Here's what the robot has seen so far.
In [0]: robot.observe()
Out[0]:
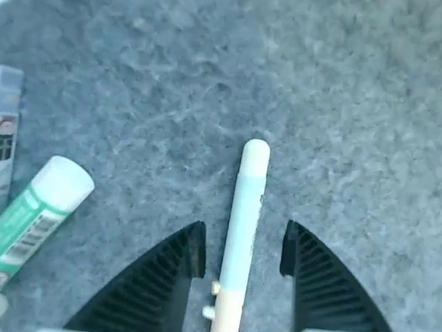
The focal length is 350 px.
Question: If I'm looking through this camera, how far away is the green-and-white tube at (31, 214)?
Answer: Looks like 5.5 inches.

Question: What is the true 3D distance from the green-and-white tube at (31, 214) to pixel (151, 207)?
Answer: Somewhere around 1.8 inches.

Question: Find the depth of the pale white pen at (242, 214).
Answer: Estimated at 5.9 inches.

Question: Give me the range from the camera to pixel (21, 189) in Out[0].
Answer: I'd estimate 6.1 inches.

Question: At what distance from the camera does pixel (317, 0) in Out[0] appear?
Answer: 5.9 inches or so.

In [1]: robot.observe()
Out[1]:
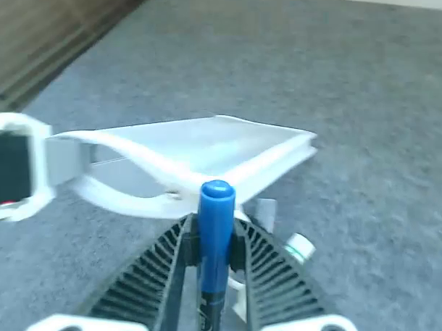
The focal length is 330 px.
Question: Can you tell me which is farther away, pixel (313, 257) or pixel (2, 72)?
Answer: pixel (2, 72)

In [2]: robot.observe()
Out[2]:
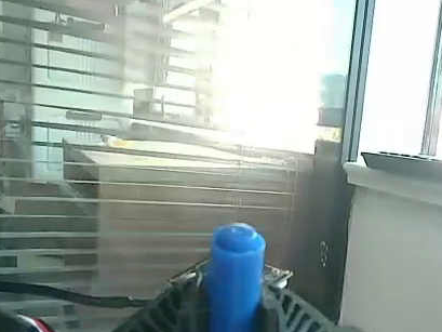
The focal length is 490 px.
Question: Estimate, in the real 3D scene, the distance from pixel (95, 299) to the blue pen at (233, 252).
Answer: Roughly 24.1 inches in a straight line.

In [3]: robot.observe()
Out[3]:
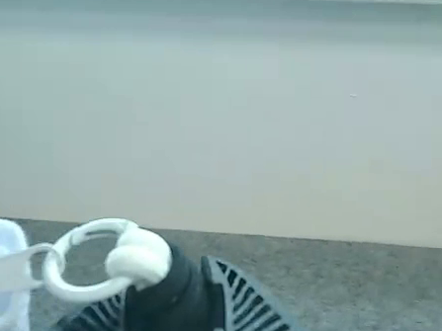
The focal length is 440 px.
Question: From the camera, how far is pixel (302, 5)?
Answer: Looks like 17.6 inches.

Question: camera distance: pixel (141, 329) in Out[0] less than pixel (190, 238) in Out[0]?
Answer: Yes.

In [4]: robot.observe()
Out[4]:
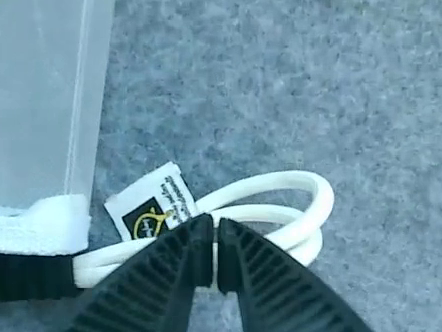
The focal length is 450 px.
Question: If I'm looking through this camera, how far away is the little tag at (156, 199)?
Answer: Roughly 6.5 inches.

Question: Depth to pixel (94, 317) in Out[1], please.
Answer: 3.1 inches.

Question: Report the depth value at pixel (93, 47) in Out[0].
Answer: That's 5.9 inches.

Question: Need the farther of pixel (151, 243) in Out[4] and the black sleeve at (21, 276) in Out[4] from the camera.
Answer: The black sleeve at (21, 276) in Out[4] sits farther back.

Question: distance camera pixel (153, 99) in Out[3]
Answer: It's 18.8 inches away.

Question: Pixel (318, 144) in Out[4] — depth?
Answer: Around 6.4 inches.

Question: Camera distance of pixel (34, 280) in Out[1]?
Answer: About 14.2 inches.

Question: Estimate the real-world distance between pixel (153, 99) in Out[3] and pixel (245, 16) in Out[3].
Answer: Somewhere around 4.9 inches.

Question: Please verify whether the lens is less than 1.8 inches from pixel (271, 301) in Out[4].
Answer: No.

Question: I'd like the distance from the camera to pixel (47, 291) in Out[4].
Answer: Estimated at 6.2 inches.

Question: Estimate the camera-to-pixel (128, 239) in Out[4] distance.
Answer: About 6.5 inches.

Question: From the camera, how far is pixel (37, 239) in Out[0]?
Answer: The depth is 5.8 inches.

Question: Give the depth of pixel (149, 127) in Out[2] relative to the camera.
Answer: It's about 26.7 inches away.

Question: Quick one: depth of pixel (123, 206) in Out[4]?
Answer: Around 6.5 inches.

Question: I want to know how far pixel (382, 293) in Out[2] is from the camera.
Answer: Estimated at 28.5 inches.

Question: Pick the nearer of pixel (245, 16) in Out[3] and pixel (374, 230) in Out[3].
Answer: Pixel (245, 16) in Out[3] sits closer.

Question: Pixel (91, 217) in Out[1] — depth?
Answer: 15.2 inches or so.

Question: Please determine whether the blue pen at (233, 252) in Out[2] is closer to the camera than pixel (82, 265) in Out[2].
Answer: Yes.

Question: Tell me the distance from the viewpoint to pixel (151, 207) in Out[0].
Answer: I'd say 6.1 inches.

